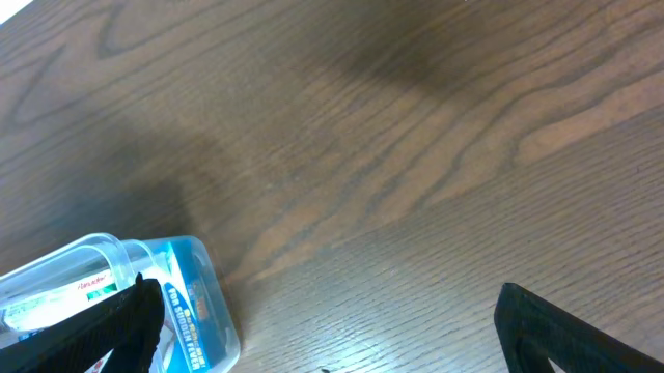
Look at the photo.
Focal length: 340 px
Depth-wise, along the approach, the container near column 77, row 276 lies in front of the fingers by ten centimetres.
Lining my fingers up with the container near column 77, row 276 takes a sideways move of seventeen centimetres left.
